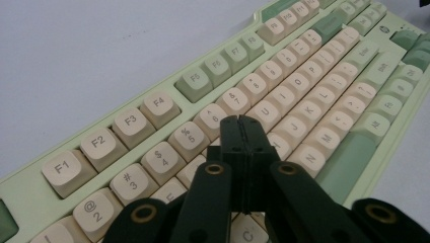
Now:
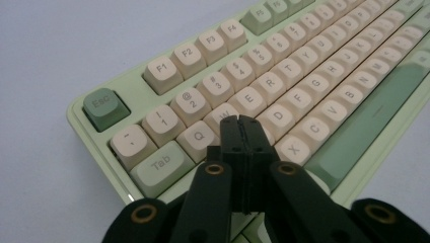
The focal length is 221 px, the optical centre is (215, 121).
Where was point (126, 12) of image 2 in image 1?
[56, 63]
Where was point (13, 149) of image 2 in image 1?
out of view
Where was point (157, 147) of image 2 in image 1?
out of view
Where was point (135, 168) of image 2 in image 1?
out of view
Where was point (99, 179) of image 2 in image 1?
out of view
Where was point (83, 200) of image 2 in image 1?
out of view
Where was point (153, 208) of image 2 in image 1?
on the gripper
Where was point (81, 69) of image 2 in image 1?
out of view
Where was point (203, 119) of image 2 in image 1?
hidden
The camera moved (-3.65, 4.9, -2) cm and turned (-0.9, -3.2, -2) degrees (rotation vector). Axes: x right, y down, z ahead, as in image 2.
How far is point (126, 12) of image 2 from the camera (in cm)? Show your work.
In image 1: (56, 63)
Lens distortion: small
With the camera's turn undone = (56, 63) rotated by (0.9, 3.2, 2) degrees = (75, 56)
Shift in x = 75 − 126 = -51 px
Pixels from centre = 75 − 215 = -140 px
Depth = (focal length × move right − pixels from centre × move ahead) / shift = (221 × (-3.65) − (-140) × (-2)) / (-51) = (-806.65 − 280) / (-51) = -1086.65 / (-51) = 21.3 cm
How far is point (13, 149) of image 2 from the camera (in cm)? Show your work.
In image 1: out of view, so can't triangulate
Estimated depth ≈ 13.9 cm
